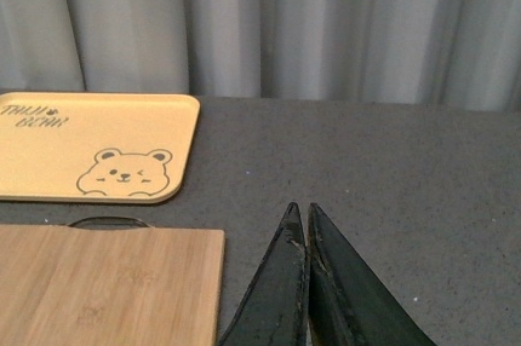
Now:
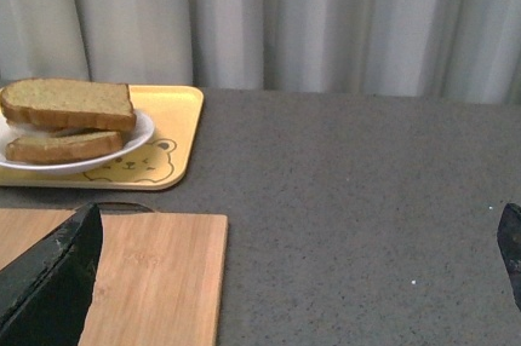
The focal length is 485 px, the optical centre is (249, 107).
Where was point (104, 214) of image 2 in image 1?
[98, 230]
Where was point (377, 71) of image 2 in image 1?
[376, 78]
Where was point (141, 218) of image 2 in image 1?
[135, 234]
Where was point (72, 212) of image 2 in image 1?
[64, 228]
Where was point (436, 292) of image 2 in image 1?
[439, 309]
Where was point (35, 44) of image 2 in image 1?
[28, 52]
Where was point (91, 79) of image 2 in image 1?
[85, 88]
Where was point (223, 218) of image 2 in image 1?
[220, 233]
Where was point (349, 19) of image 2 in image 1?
[347, 26]
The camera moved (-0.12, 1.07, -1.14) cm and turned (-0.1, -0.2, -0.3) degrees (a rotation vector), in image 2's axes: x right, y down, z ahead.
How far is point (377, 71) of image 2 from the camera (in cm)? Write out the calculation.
Same point in image 1: (376, 78)
Lens distortion: small
Corrected for the turn = (376, 78) rotated by (0.1, 0.2, 0.3) degrees = (378, 78)
Shift in y = 78 − 71 = 7 px, too small to triangulate
Depth ≈ 73.9 cm
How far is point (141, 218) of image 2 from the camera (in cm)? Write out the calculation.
Same point in image 1: (135, 234)
Lens distortion: small
Corrected for the turn = (135, 234) rotated by (0.1, 0.2, 0.3) degrees = (136, 232)
Shift in y = 232 − 218 = 14 px
Pixels from centre = 232 − 107 = 125 px
Depth = (focal length × move down − pixels from centre × move ahead) / shift = (485 × 1.07 − 125 × (-1.14)) / 14 = (518.95 − (-142.5)) / 14 = 661.45 / 14 = 47.2 cm
